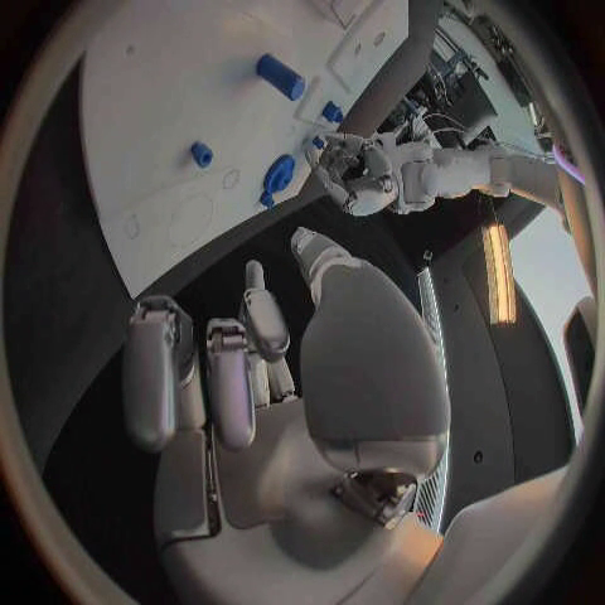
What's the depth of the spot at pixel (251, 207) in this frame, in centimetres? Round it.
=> 26 cm.
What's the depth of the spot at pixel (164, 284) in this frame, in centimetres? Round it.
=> 20 cm.
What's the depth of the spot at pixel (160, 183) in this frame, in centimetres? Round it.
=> 9 cm.
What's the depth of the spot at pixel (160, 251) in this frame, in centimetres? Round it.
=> 15 cm.
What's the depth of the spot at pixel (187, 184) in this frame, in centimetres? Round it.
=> 12 cm.
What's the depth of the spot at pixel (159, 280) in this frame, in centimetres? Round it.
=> 19 cm.
